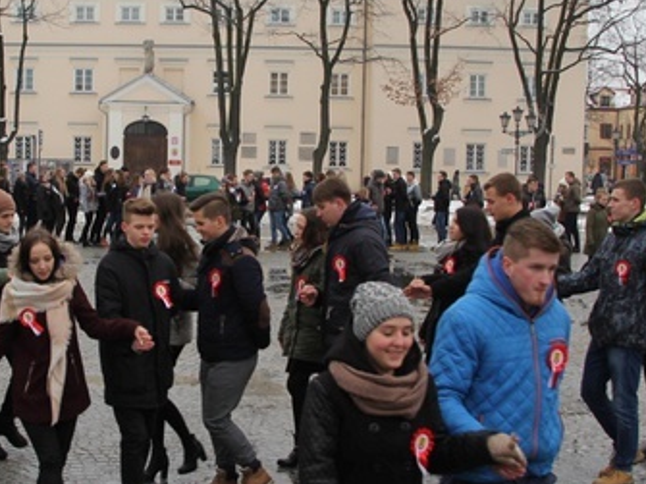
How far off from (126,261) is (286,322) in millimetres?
1368

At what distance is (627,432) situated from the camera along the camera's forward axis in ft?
25.7

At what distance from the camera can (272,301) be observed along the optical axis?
17.5 metres

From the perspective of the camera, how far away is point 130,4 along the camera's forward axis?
63738 mm

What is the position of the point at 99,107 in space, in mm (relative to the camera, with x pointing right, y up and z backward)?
(-12036, 7298, -62736)

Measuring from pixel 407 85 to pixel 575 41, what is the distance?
10315mm

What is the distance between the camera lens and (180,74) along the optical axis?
64175 mm

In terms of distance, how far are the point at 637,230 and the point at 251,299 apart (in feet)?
8.59

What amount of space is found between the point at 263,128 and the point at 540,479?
60.6m

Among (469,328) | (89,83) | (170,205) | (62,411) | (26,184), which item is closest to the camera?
(469,328)

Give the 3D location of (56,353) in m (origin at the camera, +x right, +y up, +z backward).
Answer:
(-1.41, -0.59, -6.13)

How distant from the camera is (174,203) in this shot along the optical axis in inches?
295

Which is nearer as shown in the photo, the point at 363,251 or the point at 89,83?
the point at 363,251

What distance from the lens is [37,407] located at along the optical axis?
19.9 feet

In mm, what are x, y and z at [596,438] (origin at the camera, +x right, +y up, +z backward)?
(2085, -1515, -9404)

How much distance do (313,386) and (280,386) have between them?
7.11 metres

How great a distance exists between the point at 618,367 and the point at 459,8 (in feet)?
187

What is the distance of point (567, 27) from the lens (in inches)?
1759

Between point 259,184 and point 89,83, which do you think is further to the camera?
point 89,83

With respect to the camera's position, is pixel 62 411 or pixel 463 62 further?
pixel 463 62

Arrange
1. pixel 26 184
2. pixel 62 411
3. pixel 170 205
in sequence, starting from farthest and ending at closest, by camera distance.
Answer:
pixel 26 184
pixel 170 205
pixel 62 411

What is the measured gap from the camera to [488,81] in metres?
64.7

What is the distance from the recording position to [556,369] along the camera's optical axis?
4620 millimetres
